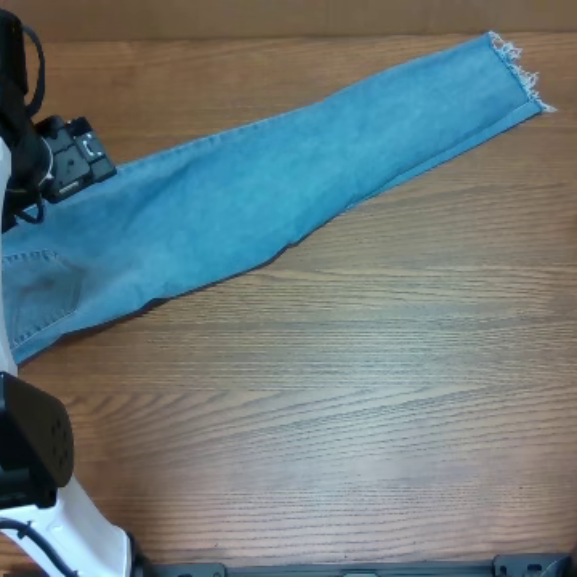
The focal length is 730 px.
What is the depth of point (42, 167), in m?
0.639
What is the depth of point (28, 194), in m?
0.664
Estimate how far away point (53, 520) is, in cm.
54.0
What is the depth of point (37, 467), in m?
0.470
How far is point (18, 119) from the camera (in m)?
0.540
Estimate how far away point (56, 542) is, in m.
0.568
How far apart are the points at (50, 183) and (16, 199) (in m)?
0.034
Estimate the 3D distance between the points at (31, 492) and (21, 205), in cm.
29.0
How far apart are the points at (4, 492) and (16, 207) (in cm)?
28.8
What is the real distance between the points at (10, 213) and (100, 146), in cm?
10.6
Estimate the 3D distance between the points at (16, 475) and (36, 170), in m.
0.275
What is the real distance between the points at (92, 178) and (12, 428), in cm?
32.1
